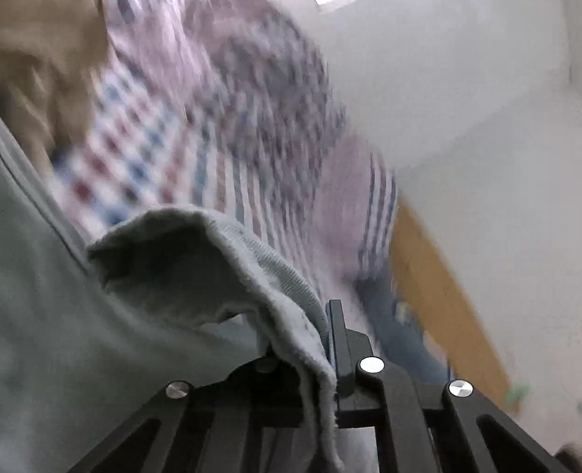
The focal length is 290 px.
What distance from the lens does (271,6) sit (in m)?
0.645

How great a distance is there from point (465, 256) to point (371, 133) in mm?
826

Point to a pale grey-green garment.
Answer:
(19, 308)

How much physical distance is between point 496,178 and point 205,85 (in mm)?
1590

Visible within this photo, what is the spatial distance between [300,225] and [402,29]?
1115 millimetres

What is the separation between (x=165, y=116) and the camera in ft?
1.401

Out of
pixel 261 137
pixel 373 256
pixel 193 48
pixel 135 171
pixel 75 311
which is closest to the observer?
pixel 75 311

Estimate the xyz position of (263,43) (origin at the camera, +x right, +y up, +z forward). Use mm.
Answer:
(-86, 528, 653)

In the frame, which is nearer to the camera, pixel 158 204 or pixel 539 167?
pixel 158 204

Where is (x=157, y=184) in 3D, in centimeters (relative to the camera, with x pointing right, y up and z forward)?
(-16.9, 6.5, 32.8)

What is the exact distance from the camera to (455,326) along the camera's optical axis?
1066 mm

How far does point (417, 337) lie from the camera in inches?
35.72

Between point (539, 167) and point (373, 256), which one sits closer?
point (373, 256)

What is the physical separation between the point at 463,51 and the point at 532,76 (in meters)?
0.737

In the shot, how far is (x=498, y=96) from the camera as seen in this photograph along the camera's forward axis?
1.338 meters

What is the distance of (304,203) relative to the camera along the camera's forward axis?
854 mm

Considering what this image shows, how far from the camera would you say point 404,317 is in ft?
3.278

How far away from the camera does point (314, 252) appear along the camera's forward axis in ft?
2.794
